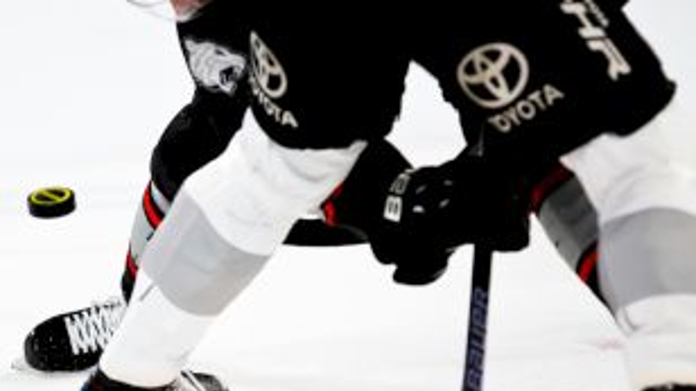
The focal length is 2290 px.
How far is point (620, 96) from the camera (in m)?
2.75
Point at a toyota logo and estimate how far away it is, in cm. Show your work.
Position in the image: (493, 75)
Endpoints: (459, 82), (527, 66)
Size in the image = sqrt((527 - 459)**2 + (82 - 66)**2) = 70 px
Real size ~ 8.4 cm
Depth = focal length * real size / size in the image = 2290 * 8.4 / 70 = 274.8 cm
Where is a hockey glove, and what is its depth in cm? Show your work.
Position in the image: (450, 215)
Endpoints: (371, 240), (525, 190)
Size in the image = sqrt((525 - 371)**2 + (240 - 190)**2) = 162 px
Real size ~ 21.8 cm
Depth = focal length * real size / size in the image = 2290 * 21.8 / 162 = 308.2 cm
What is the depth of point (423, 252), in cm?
312.3
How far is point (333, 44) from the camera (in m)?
2.83
